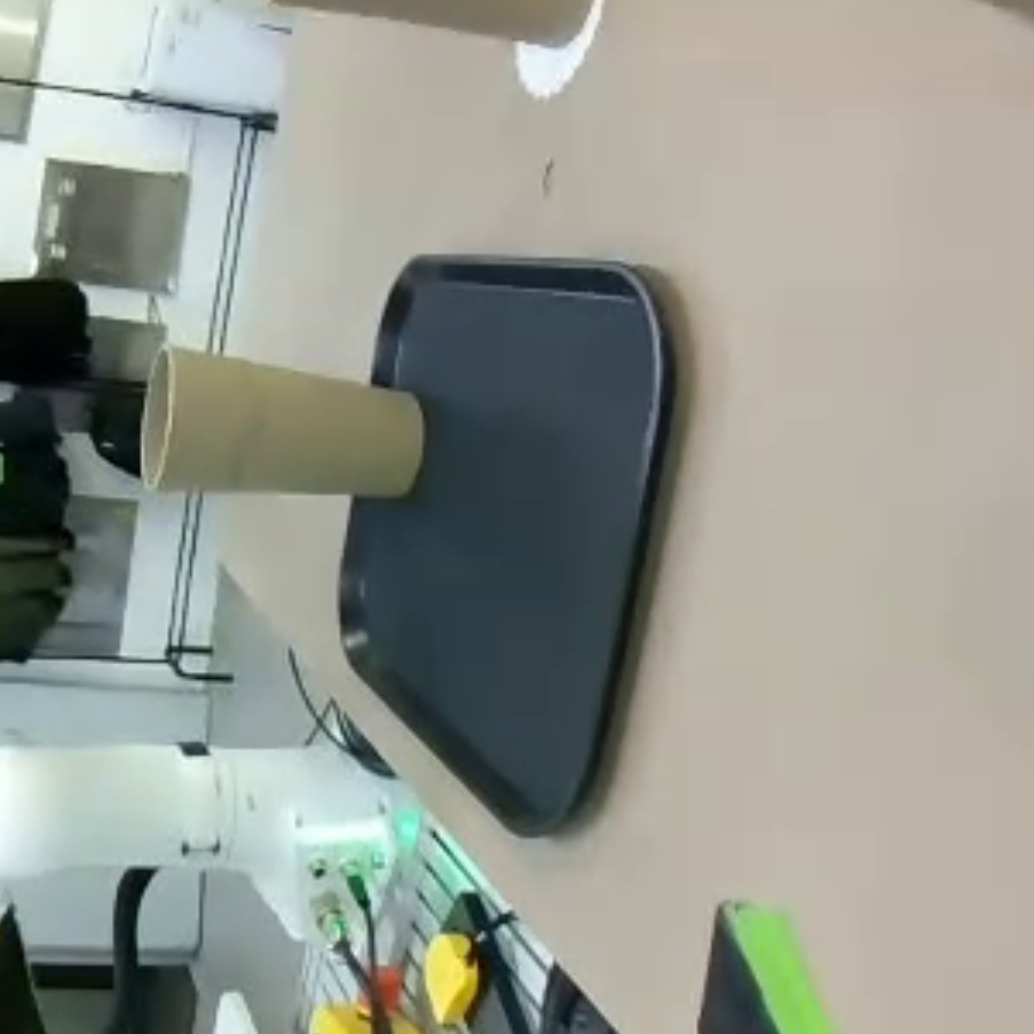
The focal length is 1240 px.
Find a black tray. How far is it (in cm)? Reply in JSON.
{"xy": [489, 589], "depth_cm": 64.9}
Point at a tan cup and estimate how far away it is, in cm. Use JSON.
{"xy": [231, 427], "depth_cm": 68.6}
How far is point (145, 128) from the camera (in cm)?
412.6
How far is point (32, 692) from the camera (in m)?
4.472
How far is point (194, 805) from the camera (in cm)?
104.4
